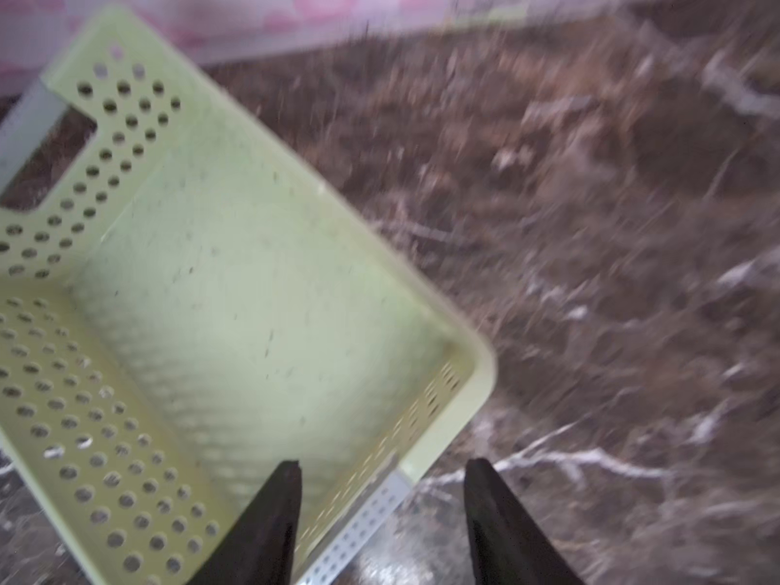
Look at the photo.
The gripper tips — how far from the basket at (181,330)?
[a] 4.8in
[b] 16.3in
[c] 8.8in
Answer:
c
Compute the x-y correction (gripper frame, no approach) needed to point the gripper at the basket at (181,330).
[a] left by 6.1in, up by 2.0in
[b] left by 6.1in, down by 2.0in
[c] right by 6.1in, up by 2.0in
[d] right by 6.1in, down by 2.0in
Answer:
b
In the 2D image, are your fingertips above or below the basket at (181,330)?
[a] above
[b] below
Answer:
b
